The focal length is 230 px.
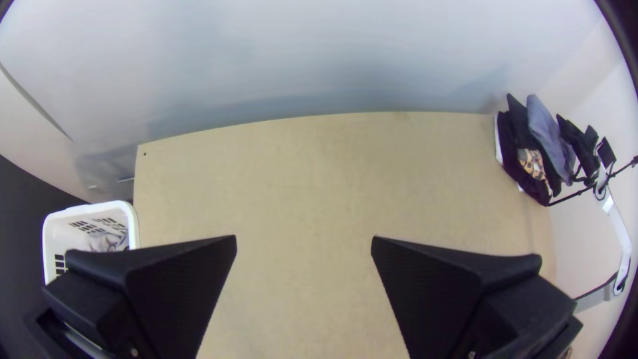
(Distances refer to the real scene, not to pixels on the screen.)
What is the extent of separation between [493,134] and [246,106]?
0.734 metres

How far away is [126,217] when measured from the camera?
35.0 cm

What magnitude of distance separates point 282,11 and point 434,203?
18.81 inches

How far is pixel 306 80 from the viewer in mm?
514

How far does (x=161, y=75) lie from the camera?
39.4 cm

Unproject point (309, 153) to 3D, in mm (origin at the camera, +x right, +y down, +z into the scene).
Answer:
(12, -56, 428)

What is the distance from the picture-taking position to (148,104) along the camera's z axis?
0.458 metres

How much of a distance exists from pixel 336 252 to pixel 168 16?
51.8 centimetres

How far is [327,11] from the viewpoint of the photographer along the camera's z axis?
0.338 meters

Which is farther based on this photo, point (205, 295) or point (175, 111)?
point (175, 111)

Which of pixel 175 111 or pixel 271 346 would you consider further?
pixel 175 111

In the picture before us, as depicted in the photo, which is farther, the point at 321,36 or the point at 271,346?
the point at 321,36

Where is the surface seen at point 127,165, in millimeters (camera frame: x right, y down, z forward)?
(-647, -66, 661)

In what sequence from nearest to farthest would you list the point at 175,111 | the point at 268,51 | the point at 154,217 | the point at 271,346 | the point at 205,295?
the point at 205,295, the point at 271,346, the point at 154,217, the point at 268,51, the point at 175,111

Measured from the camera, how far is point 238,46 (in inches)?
15.15

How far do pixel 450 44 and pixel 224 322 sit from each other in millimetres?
778

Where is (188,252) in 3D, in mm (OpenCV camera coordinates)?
(-37, 22, 66)

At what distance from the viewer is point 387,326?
334 mm

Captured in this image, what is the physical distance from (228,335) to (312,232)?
0.234 meters

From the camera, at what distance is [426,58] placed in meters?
0.465

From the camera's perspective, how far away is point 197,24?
1.017 ft

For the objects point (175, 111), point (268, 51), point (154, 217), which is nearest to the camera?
point (154, 217)

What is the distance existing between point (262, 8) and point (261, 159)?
0.285m
